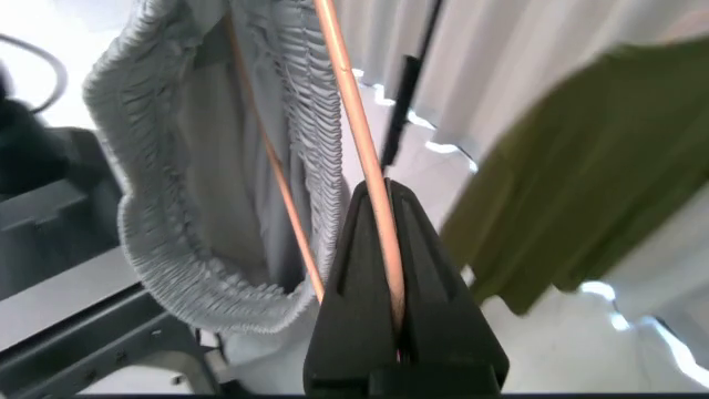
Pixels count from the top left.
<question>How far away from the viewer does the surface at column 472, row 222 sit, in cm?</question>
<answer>About 48.9cm</answer>
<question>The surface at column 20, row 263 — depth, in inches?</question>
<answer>About 14.2in</answer>
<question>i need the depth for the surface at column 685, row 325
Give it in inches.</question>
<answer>About 46.2in</answer>
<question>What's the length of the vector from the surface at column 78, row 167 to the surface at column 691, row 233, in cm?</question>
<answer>About 143.8cm</answer>
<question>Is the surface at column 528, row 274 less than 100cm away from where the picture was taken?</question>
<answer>Yes</answer>
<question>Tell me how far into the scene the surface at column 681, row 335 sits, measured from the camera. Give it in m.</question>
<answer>About 1.186m</answer>
